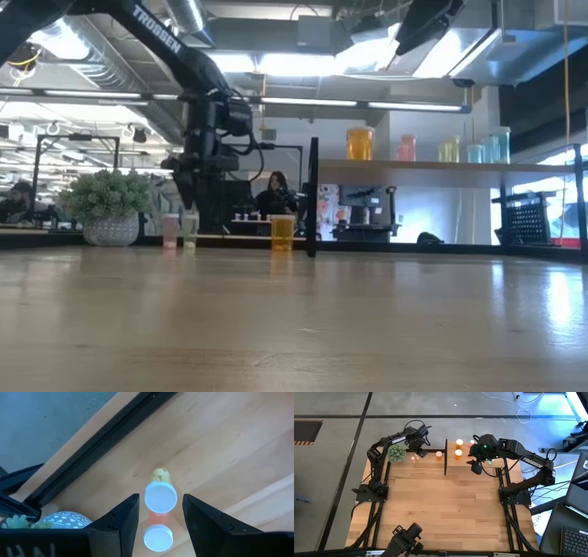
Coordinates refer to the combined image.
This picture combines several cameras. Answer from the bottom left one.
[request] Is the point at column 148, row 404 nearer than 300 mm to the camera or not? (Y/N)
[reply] Y
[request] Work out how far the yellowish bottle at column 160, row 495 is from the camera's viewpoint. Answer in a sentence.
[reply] The depth is 115 mm.
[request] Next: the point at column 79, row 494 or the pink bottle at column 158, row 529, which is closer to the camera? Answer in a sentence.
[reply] The pink bottle at column 158, row 529 is closer.
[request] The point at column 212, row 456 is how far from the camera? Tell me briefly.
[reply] 161 mm, roughly.
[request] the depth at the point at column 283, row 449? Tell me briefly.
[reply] Close to 155 mm.
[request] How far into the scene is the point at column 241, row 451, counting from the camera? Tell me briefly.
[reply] 158 mm.
